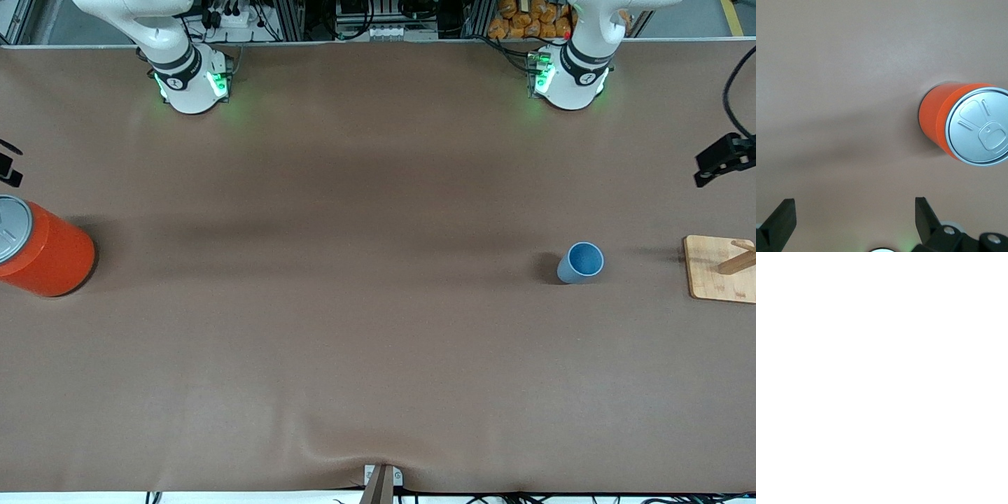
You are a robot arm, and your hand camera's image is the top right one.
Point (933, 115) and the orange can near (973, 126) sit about 9.3 cm from each other.
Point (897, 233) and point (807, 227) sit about 31.3 cm from each other.
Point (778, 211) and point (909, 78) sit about 51.9 cm from each other.
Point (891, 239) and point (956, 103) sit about 54.0 cm from each other.
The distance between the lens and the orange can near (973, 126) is 41.9 cm.
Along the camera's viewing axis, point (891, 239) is 70.4 cm out.
